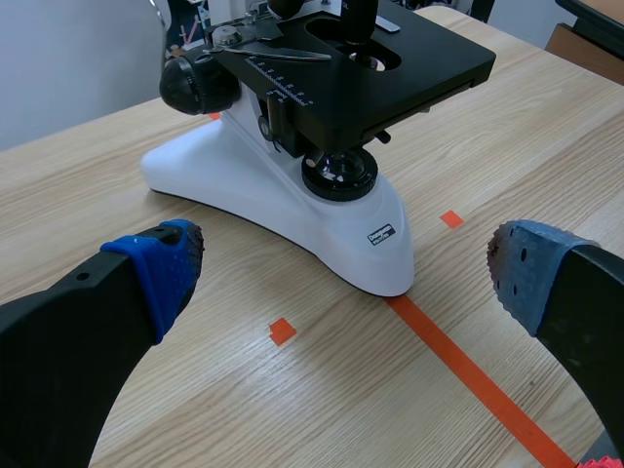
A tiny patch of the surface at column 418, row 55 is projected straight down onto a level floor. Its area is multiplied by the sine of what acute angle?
~88 degrees.

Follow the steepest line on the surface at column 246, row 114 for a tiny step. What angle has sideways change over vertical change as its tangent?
~6 degrees.

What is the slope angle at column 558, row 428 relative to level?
~0 degrees.

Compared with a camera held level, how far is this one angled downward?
~51 degrees.

